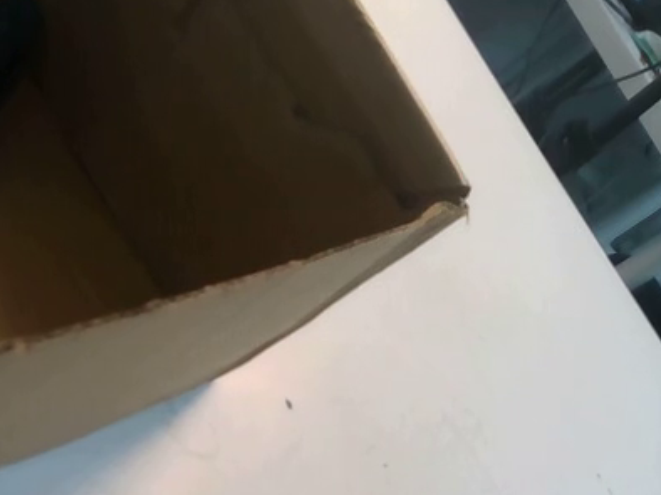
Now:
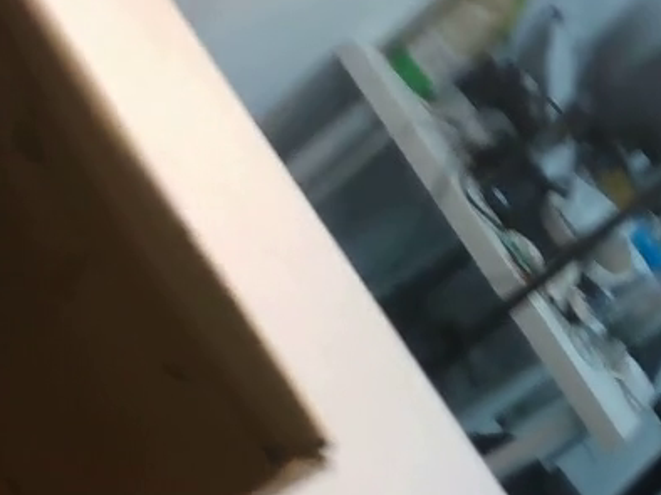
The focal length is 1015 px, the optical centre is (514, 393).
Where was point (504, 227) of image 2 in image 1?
[637, 26]
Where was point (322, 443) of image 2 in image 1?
[465, 191]
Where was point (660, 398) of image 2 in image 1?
out of view
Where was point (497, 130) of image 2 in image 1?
out of view
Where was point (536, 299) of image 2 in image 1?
out of view
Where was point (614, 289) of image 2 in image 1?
out of view
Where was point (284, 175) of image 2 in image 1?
out of view
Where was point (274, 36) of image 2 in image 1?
out of view
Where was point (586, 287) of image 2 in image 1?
out of view
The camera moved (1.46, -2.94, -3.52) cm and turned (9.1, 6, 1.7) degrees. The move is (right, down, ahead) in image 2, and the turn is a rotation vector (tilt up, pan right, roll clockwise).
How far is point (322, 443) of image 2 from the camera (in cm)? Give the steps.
In image 1: (465, 191)
Lens distortion: small
With the camera's turn undone = (465, 191) rotated by (-9.1, -6, -1.7) degrees = (356, 357)
Disparity in y = 357 - 443 = -86 px
Pixels from centre = 357 - 393 = -36 px
Depth = (focal length * move down - pixels from centre * move ahead) / disparity = (1015 * (-2.94) - (-36) * (-3.52)) / (-86) = (-2984.1 - 126.72) / (-86) = -3110.82 / (-86) = 36.2 cm
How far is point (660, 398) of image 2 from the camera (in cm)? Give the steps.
In image 1: out of view, so can't triangulate
Estimated depth: about 164.3 cm
